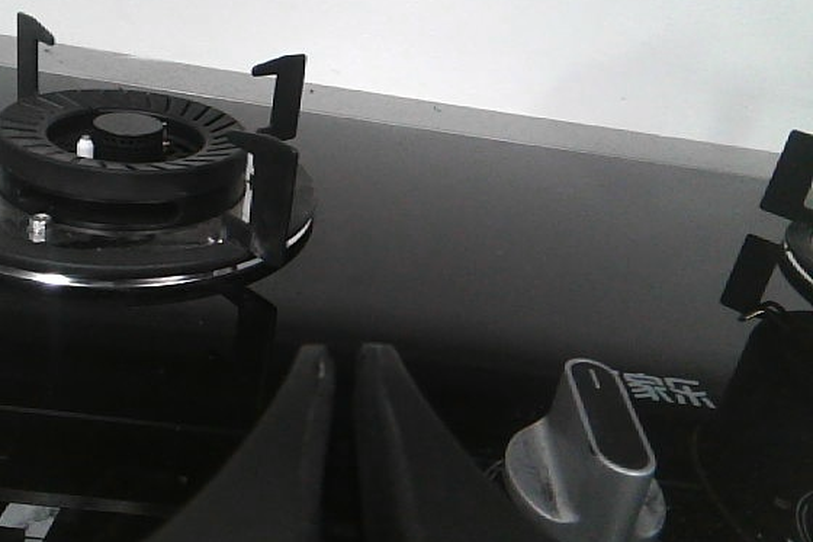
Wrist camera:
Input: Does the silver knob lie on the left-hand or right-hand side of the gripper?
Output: Confirmed: right.
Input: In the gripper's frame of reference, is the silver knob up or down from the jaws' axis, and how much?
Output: Offset is 0.051 metres down.
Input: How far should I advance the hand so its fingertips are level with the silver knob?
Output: Approximately 0.038 metres.
